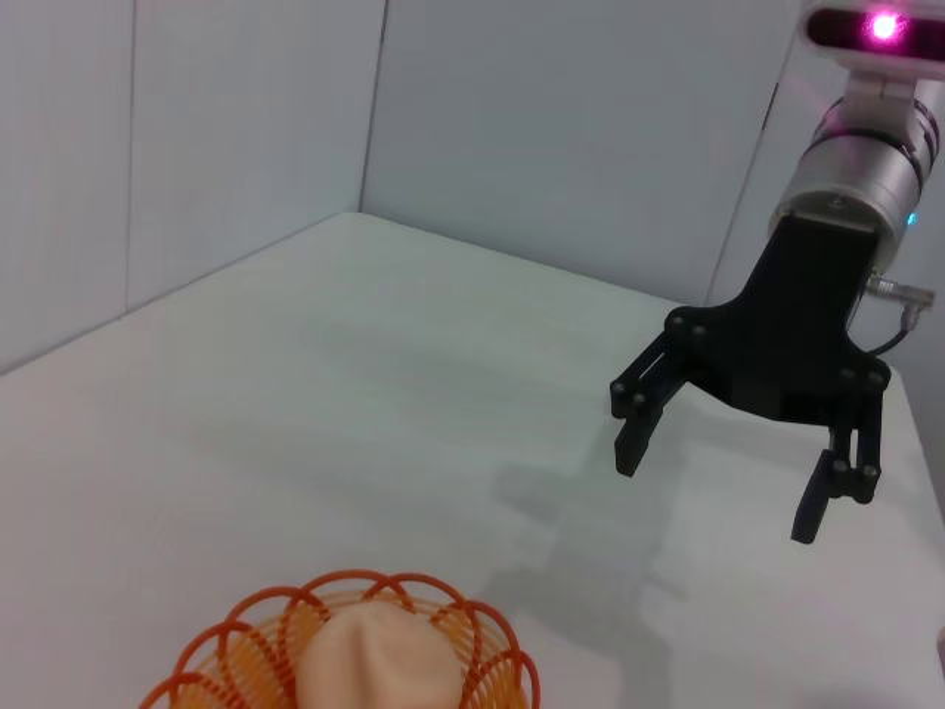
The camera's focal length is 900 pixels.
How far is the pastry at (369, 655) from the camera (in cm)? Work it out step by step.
Physical size ≈ 5.5 cm
Edges: (306, 655), (455, 655)
Size in the image = 455 - 306 = 149 px
Distance = focal length · physical size / size in the image = 900 · 5.5 / 149 = 33.2 cm
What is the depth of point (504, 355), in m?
0.714
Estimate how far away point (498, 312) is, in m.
0.792
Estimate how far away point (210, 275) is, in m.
0.741
